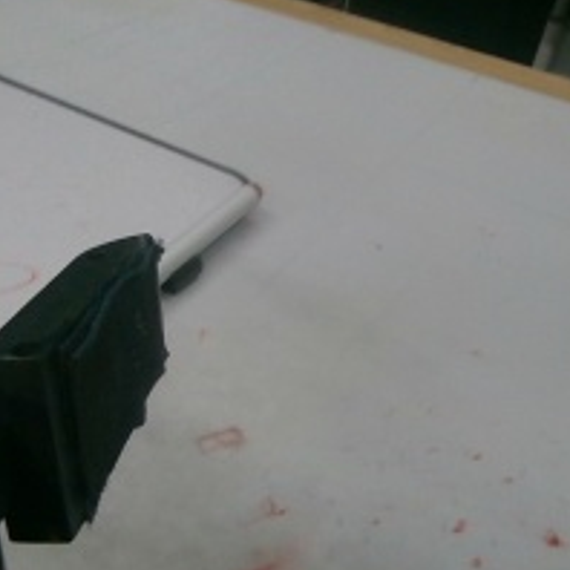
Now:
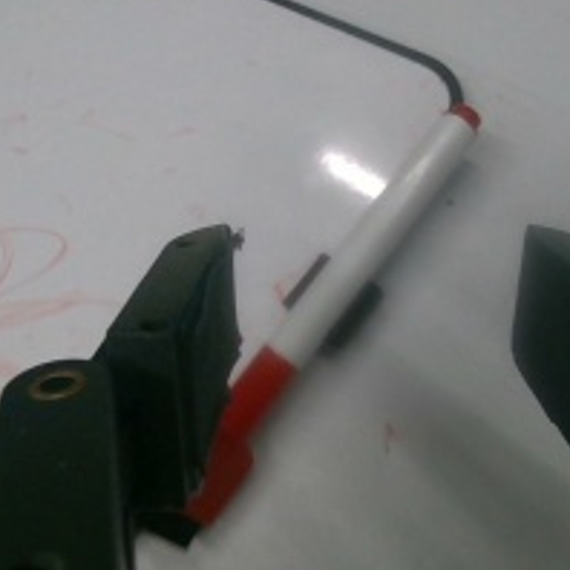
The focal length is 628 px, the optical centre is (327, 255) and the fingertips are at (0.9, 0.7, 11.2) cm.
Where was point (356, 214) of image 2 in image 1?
[183, 228]
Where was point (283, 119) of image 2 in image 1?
[139, 186]
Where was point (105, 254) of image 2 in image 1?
[11, 241]
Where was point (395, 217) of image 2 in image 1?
[210, 230]
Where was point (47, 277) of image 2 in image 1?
out of view
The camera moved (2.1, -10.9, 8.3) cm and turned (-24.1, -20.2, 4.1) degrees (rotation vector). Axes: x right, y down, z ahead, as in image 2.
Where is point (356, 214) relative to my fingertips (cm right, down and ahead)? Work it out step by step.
In image 1: (183, 228)
Lens distortion: small
Without the rotation = (183, 228) rotated by (24.1, 20.2, -4.1) degrees = (395, -55)
Shift in y = -55 - 214 = -269 px
Pixels from centre = -55 - 255 = -310 px
Depth = (focal length * move down - pixels from centre * move ahead) / shift = (628 * (-10.9) - (-310) * 8.3) / (-269) = (-6845.2 - (-2573)) / (-269) = -4272.2 / (-269) = 15.9 cm
Right of the camera = (x - centre x) * depth / focal length = (356 - 327) * 15.9 / 628 = 0.7 cm
Down from the camera = (y - centre y) * depth / focal length = (214 - 255) * 15.9 / 628 = -1.0 cm
From the fingertips = (right, down, depth) - fingertips = (0.7, -1.0, 15.9) - (0.9, 0.7, 11.2) = (-0.2, -1.7, 4.7) cm
Between the fingers? no
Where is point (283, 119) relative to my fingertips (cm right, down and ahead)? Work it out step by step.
In image 1: (139, 186)
Lens distortion: small
Without the rotation = (139, 186) rotated by (24.1, 20.2, -4.1) degrees = (344, -97)
Shift in y = -97 - 119 = -216 px
Pixels from centre = -97 - 255 = -352 px
Depth = (focal length * move down - pixels from centre * move ahead) / shift = (628 * (-10.9) - (-352) * 8.3) / (-216) = (-6845.2 - (-2921.6)) / (-216) = -3923.6 / (-216) = 18.2 cm
Right of the camera = (x - centre x) * depth / focal length = (283 - 327) * 18.2 / 628 = -1.3 cm
Down from the camera = (y - centre y) * depth / focal length = (119 - 255) * 18.2 / 628 = -3.9 cm
From the fingertips = (right, down, depth) - fingertips = (-1.3, -3.9, 18.2) - (0.9, 0.7, 11.2) = (-2.2, -4.6, 7.0) cm
Between the fingers? no
